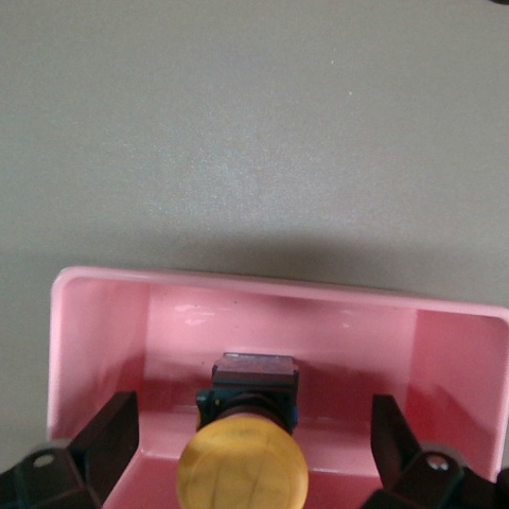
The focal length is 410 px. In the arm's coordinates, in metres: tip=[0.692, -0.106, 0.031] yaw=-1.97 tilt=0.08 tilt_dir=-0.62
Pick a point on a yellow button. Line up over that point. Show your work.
Yellow button: at (242, 463)
Going straight down, the gripper lands at: (258, 405)
Error right in the picture ≈ -0.002 m
Error up in the picture ≈ 0.002 m
Picture right, in the arm's axes = (cos(yaw), sin(yaw)) = (cos(-1.97), sin(-1.97)) = (-0.389, -0.921)
Picture up, in the arm's axes = (-sin(yaw), cos(yaw)) = (0.921, -0.389)
Move = error right · picture right + error up · picture up = -0.002 · (-0.389, -0.921) + 0.002 · (0.921, -0.389) = (0.003, 0.001) m
Goal = tip + move = (0.692, -0.106) + (0.003, 0.001) = (0.695, -0.105) m
Length of the move = √(0.003² + 0.001²) = 0.003 m
Lined up before moving (within 0.02 m)? 0.003 < 0.02, so yes
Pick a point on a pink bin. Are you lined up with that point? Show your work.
Pink bin: at (147, 333)
Going straight down, the gripper lands at: (258, 405)
Error right in the picture ≈ -0.053 m
Error up in the picture ≈ 0.023 m
Picture right, in the arm's axes = (cos(yaw), sin(yaw)) = (cos(-1.97), sin(-1.97)) = (-0.389, -0.921)
Picture up, in the arm's axes = (-sin(yaw), cos(yaw)) = (0.921, -0.389)
Move = error right · picture right + error up · picture up = -0.053 · (-0.389, -0.921) + 0.023 · (0.921, -0.389) = (0.042, 0.040) m
Goal = tip + move = (0.692, -0.106) + (0.042, 0.040) = (0.734, -0.066) m
Length of the move = √(0.042² + 0.040²) = 0.058 m
Lined up (within 0.02 m)? 0.058 ≥ 0.02, so no
